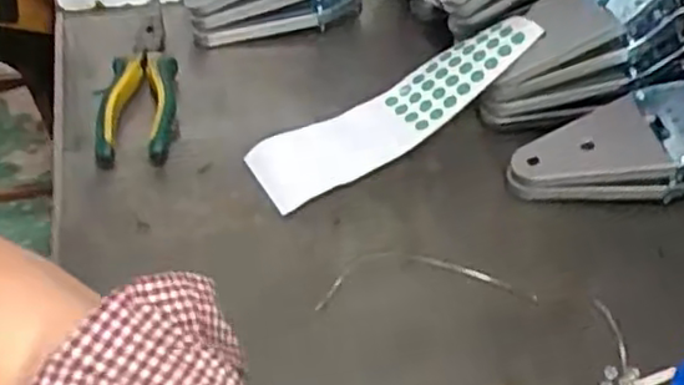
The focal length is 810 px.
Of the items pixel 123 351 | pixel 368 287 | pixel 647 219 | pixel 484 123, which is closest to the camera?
pixel 123 351

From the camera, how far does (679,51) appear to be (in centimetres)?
56.0

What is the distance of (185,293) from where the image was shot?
0.30m

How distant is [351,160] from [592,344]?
19.2 cm

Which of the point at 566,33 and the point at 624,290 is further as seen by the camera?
the point at 566,33

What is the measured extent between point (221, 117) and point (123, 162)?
0.264 ft

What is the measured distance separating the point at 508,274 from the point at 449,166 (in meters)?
0.10

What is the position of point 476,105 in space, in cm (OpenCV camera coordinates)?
(9.7, -6.3, 58.3)

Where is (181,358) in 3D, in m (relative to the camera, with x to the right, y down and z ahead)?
(-0.056, 0.058, 0.281)

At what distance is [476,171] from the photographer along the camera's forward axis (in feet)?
1.86

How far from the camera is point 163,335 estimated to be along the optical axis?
282 mm

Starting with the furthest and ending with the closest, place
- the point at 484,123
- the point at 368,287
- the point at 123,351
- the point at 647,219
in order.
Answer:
the point at 484,123 → the point at 647,219 → the point at 368,287 → the point at 123,351

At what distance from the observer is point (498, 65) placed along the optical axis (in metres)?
0.56

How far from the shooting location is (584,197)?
53.9cm

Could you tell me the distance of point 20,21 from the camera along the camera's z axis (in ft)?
3.63

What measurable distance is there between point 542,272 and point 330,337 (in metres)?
0.14

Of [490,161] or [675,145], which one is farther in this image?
[490,161]

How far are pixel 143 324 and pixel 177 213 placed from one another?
24.5 cm

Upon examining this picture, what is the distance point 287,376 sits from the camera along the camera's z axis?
1.487ft

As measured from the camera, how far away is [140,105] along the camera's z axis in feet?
1.96

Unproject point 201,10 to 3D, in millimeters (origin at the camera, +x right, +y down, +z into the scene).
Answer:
(-111, -143, 627)

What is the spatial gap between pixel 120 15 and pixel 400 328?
1.213ft

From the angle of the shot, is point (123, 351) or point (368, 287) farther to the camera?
point (368, 287)
